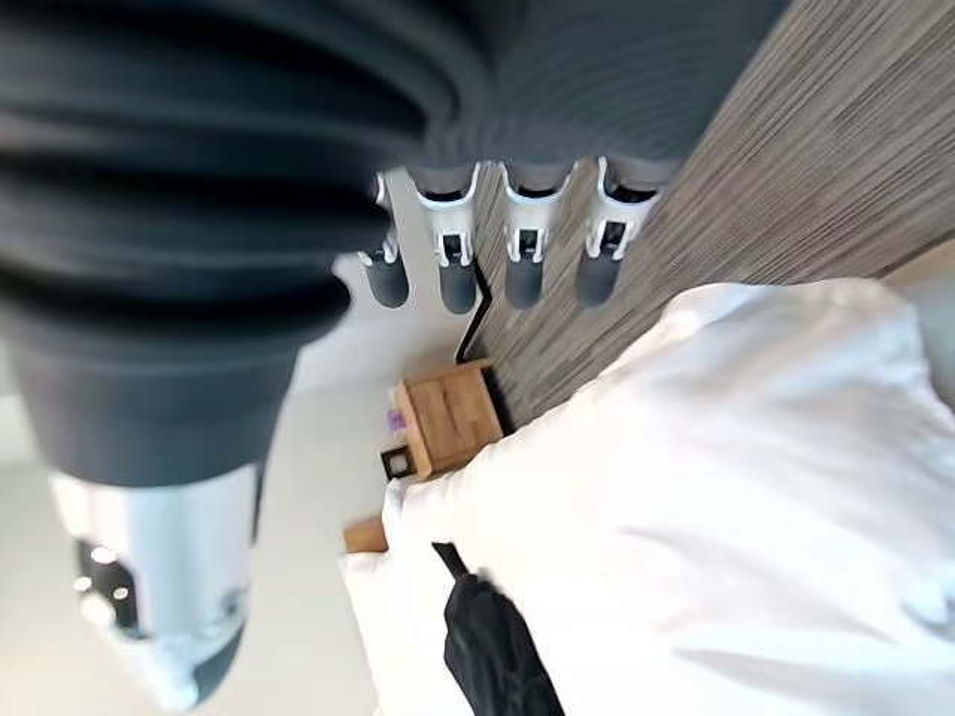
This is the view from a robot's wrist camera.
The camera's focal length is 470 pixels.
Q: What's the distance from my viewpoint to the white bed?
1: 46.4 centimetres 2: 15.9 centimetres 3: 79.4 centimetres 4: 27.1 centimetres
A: 4
